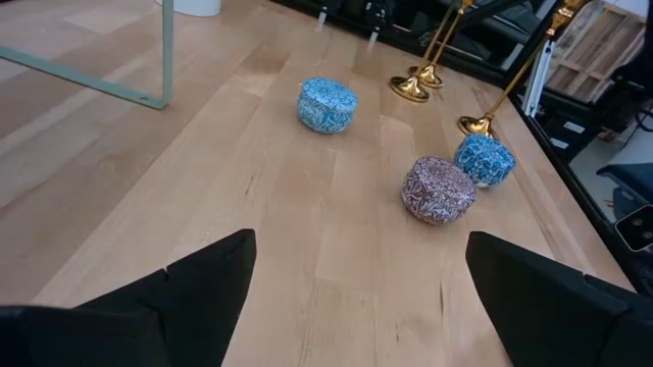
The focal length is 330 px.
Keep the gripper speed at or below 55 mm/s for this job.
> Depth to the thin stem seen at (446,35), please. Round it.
roughly 54 centimetres
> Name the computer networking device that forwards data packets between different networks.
A router.
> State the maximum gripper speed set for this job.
The maximum gripper speed is 55 mm/s.
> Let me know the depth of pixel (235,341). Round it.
roughly 18 centimetres
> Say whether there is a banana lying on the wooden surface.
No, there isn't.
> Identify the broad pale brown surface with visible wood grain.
It is a wooden tabletop.
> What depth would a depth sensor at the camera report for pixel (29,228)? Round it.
roughly 19 centimetres
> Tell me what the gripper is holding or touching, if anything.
The gripper is not holding or touching anything.
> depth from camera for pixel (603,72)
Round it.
roughly 72 centimetres
